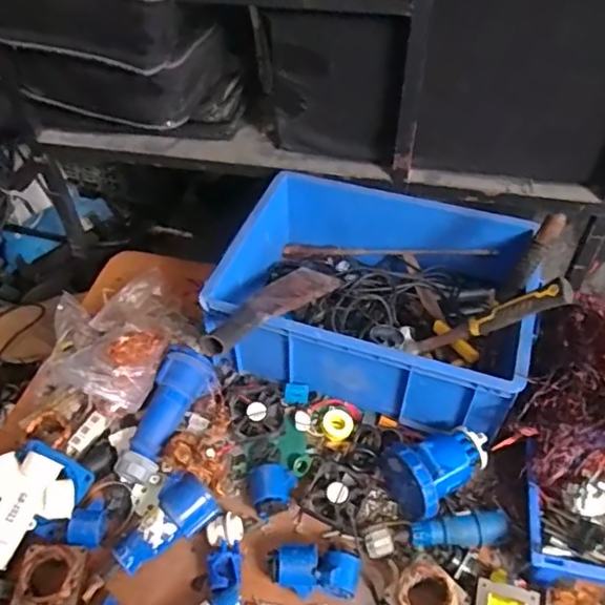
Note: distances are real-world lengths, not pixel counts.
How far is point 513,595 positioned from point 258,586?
32.9cm

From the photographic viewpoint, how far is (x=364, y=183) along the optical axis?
107.0 centimetres

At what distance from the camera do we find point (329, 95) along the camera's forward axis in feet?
3.295

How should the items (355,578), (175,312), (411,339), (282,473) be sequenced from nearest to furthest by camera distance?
(355,578) → (282,473) → (411,339) → (175,312)

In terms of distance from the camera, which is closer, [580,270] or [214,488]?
[214,488]

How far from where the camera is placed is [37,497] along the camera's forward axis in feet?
2.597

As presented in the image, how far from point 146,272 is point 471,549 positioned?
0.733 m

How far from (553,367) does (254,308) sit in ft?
1.370

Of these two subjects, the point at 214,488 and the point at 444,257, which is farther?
the point at 444,257

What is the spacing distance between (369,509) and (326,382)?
20.6 cm

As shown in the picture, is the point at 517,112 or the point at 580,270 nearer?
the point at 517,112

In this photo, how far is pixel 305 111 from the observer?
104.1 cm

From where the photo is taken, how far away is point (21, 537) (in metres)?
0.778

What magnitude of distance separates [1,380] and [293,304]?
2.739 feet

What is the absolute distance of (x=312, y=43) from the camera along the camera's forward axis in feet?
3.123

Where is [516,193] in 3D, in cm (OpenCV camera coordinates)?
(38.7, -19.7, 106.3)

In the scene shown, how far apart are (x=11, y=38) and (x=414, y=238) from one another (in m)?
0.748

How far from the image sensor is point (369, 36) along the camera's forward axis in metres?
0.910

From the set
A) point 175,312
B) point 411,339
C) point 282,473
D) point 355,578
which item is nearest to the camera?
point 355,578

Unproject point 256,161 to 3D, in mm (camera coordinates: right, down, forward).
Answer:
(-86, -264, 1100)

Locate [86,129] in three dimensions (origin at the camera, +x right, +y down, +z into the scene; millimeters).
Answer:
(-405, -324, 1103)

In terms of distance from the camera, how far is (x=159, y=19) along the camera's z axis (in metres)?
0.914

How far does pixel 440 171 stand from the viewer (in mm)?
1067
